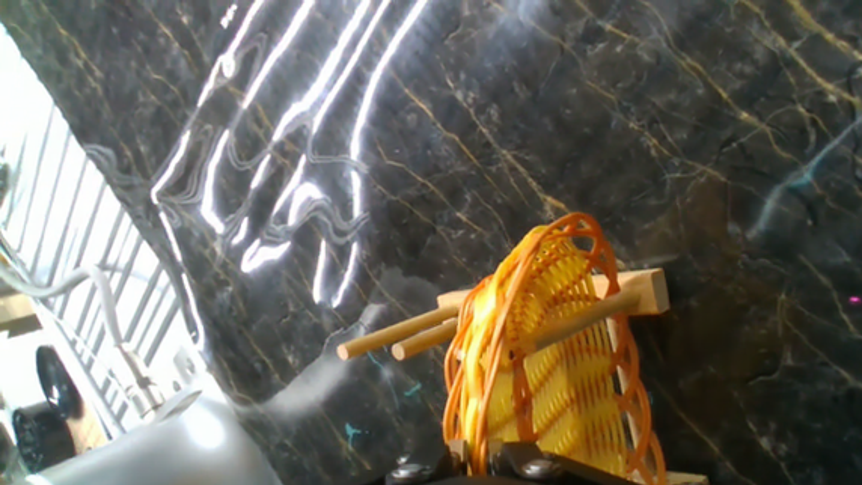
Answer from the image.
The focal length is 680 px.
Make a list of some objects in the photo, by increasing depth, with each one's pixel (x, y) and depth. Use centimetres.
1. white wire rack: [59, 214]; 80.7 cm
2. black round knob: [61, 393]; 110.2 cm
3. black round knob: [44, 440]; 117.3 cm

